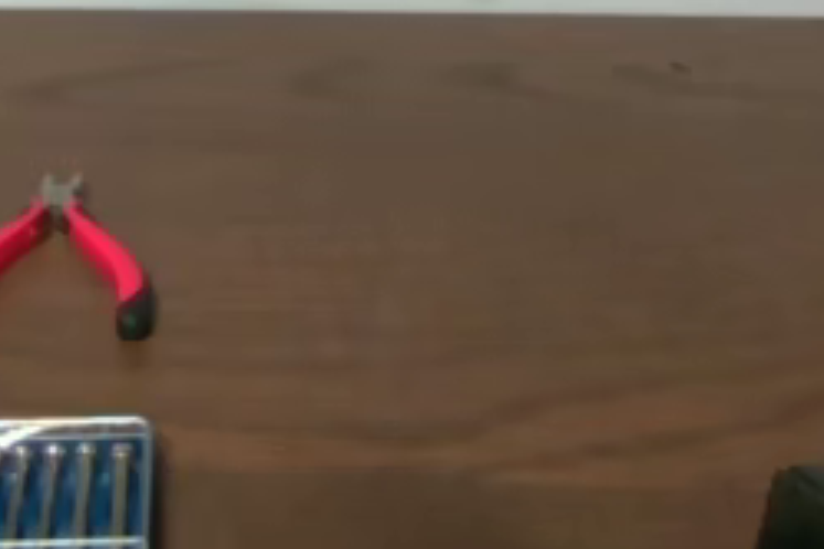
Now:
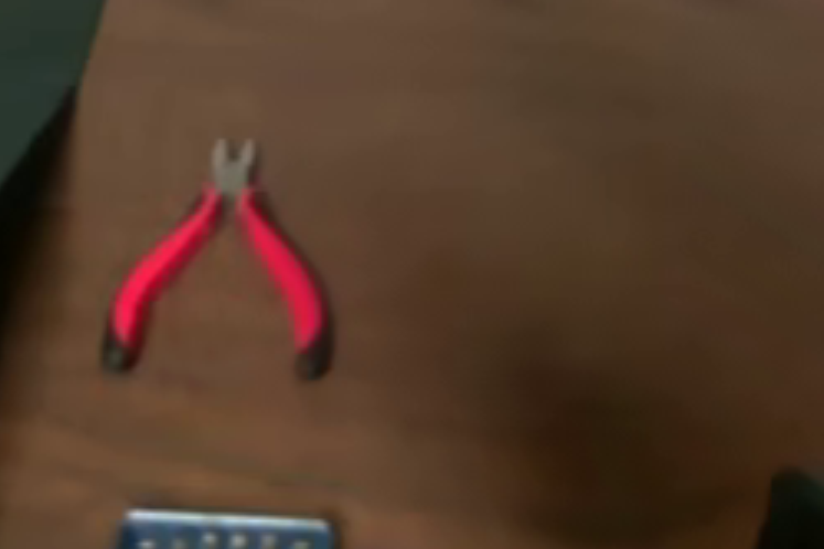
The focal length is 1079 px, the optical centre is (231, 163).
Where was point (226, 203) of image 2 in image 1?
[52, 210]
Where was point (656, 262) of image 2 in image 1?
[453, 249]
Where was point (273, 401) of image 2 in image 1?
[96, 360]
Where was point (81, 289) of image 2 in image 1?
out of view
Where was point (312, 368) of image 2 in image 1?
[135, 327]
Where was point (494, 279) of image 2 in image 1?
[307, 264]
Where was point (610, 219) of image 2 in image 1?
[410, 223]
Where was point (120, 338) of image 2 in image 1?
out of view
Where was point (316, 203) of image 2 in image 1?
[138, 221]
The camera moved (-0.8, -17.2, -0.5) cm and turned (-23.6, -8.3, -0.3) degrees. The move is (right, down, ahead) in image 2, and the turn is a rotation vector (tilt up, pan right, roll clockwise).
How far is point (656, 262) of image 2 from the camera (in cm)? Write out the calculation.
Same point in image 1: (453, 249)
Lens distortion: small
Without the rotation = (453, 249) rotated by (23.6, 8.3, 0.3) degrees = (643, -215)
Disparity in y = -215 - 262 = -477 px
Pixels from centre = -215 - 163 = -378 px
Depth = (focal length * move down - pixels from centre * move ahead) / disparity = (1079 * (-17.2) - (-378) * (-0.5)) / (-477) = (-18558.8 - 189) / (-477) = -18747.8 / (-477) = 39.3 cm
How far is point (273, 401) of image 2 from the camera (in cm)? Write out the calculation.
Same point in image 1: (96, 360)
Lens distortion: small
Without the rotation = (96, 360) rotated by (23.6, 8.3, 0.3) degrees = (255, -92)
Disparity in y = -92 - 401 = -493 px
Pixels from centre = -92 - 163 = -255 px
Depth = (focal length * move down - pixels from centre * move ahead) / disparity = (1079 * (-17.2) - (-255) * (-0.5)) / (-493) = (-18558.8 - 127.5) / (-493) = -18686.3 / (-493) = 37.9 cm
